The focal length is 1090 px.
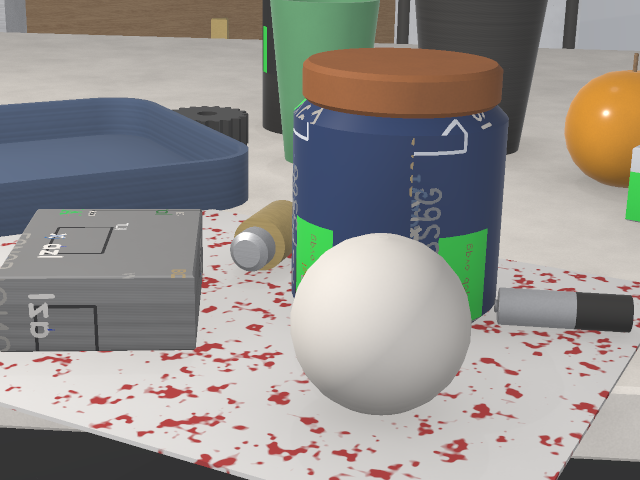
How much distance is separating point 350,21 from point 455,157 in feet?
0.882

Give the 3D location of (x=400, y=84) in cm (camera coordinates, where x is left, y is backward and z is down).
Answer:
(-2.8, -37.2, -5.3)

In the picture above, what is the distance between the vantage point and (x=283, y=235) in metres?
0.466

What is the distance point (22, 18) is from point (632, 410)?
1.673 metres

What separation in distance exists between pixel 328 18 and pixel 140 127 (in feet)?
0.536

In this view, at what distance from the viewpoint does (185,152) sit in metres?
0.661

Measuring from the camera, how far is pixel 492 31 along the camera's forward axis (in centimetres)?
66.2

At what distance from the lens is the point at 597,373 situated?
377 millimetres

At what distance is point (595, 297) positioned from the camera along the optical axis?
409 millimetres

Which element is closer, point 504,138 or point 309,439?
point 309,439

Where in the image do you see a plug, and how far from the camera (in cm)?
[264,238], 45.7 cm

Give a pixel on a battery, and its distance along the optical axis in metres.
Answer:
(564,309), 0.408 metres

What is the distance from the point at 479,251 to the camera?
399mm

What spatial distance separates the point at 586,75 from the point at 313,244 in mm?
691

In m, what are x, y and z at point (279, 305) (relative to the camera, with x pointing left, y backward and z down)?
(0.016, -0.433, 0.026)

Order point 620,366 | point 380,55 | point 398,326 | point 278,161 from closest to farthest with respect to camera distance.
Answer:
1. point 398,326
2. point 620,366
3. point 380,55
4. point 278,161

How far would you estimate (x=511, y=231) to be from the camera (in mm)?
541

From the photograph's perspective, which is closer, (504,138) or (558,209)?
(504,138)

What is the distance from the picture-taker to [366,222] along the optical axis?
0.386m
